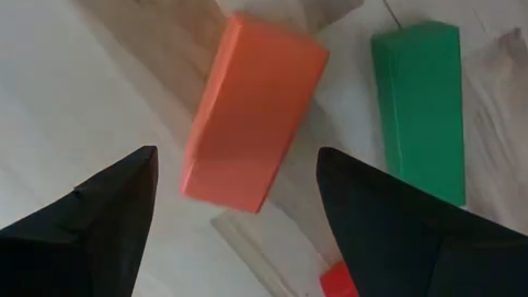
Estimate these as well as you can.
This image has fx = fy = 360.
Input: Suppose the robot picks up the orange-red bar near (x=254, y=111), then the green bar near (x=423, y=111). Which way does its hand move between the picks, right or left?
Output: right
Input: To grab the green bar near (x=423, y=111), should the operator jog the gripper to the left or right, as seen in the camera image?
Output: right
